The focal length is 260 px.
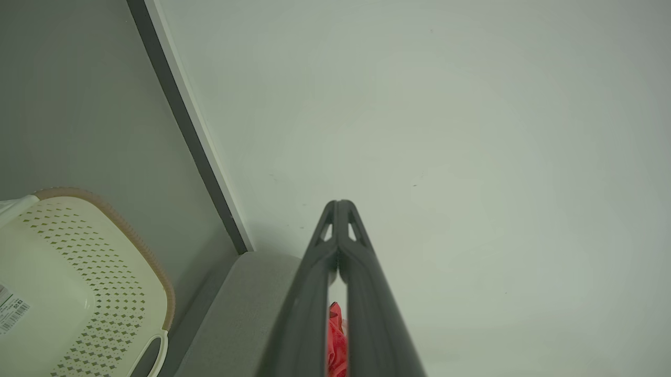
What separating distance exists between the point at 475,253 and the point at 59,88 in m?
0.939

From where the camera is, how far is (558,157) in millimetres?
498

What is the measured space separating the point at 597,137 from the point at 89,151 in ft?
3.108

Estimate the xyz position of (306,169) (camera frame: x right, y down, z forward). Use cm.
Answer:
(-7.9, -7.4, 65.8)

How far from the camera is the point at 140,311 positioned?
408mm

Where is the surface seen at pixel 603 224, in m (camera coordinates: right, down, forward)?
(0.636, 0.063, 0.573)

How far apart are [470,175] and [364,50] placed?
35.0cm

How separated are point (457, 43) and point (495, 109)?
0.475 feet

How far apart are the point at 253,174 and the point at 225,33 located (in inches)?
12.59

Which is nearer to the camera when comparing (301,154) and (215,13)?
(215,13)

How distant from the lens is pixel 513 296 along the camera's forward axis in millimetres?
740

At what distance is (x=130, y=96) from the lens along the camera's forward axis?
1.701 feet

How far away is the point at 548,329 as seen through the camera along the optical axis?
79.5 centimetres

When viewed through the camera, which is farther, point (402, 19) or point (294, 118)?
point (294, 118)

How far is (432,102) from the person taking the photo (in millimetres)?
510

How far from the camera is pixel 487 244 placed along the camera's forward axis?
0.649 m

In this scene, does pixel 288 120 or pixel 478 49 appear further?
pixel 288 120

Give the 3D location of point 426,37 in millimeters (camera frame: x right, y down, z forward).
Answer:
(168, -302, 466)

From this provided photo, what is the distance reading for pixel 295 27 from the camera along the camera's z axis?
0.491 meters

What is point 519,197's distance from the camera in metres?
0.561

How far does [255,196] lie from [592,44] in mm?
773
